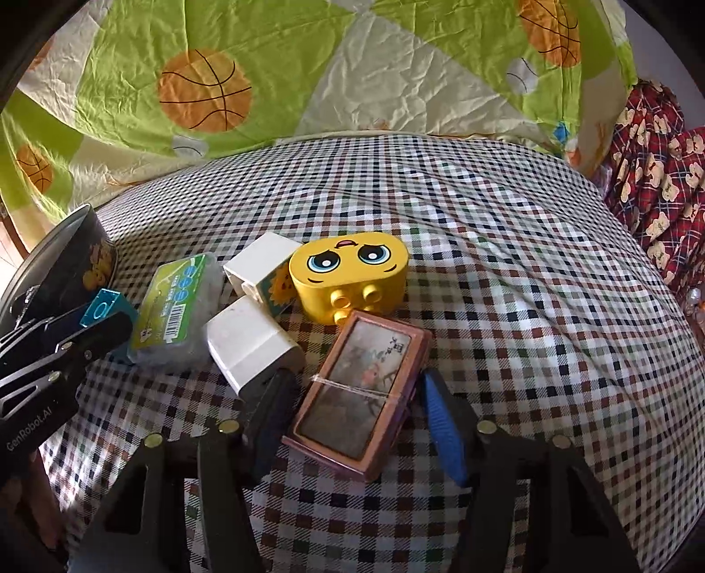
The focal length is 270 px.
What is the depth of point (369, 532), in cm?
8.1
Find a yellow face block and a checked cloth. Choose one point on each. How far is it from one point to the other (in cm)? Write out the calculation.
Yellow face block: at (339, 275), depth ≈ 13.0 cm
Checked cloth: at (556, 327), depth ≈ 13.4 cm
Difference across the image ≈ 13.6 cm
Depth difference = 13.4 - 13.0 = 0.4 cm
Straight-line distance = √(difference across the image² + depth difference²) = √(13.6² + 0.4²) = 13.6 cm
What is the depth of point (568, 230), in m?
0.197
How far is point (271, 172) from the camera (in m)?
0.297
